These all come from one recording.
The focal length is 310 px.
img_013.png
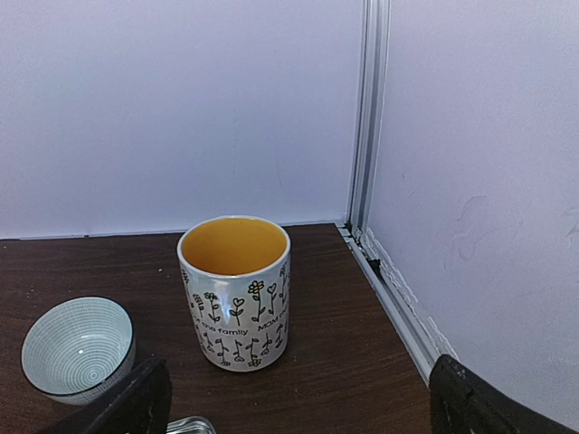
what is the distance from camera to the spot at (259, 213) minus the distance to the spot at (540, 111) 33.6 centimetres
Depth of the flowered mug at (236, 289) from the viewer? 20.2 centimetres
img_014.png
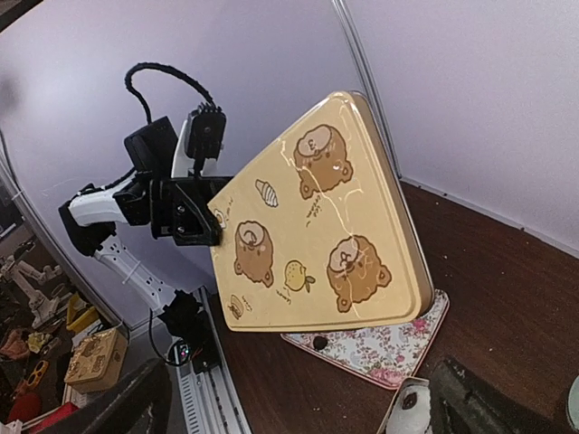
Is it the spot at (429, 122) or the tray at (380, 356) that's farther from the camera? The spot at (429, 122)
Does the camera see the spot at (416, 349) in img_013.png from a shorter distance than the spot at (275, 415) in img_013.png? No
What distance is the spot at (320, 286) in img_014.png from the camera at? 16.7 centimetres
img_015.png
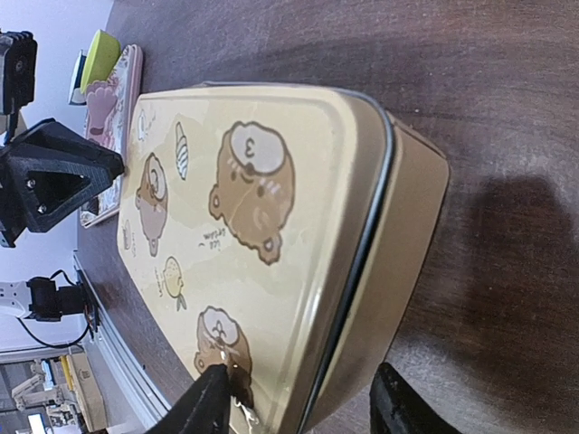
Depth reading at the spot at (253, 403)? 8.1 centimetres
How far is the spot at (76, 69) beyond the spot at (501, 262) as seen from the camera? 33.9 centimetres
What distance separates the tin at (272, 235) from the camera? 7.6 centimetres
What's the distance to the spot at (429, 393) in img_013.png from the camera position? 22.9 centimetres
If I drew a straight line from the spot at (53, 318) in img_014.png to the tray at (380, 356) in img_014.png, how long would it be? 138.1 centimetres
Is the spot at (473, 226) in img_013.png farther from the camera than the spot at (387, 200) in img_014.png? Yes
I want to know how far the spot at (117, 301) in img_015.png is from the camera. 38.4 centimetres
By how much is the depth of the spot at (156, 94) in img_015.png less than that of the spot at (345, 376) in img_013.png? 10.6 centimetres
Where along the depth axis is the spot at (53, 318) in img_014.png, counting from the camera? 104.4 centimetres
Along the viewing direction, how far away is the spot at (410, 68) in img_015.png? 11.2 centimetres
